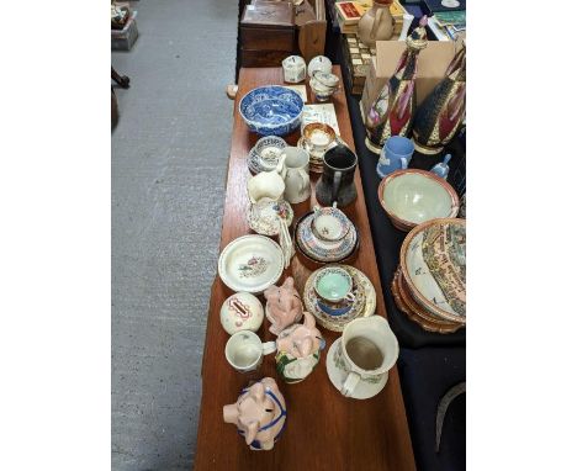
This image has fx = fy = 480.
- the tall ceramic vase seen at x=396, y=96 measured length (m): 0.41
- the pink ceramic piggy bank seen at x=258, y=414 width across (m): 0.12
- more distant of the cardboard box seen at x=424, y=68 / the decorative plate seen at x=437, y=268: cardboard box
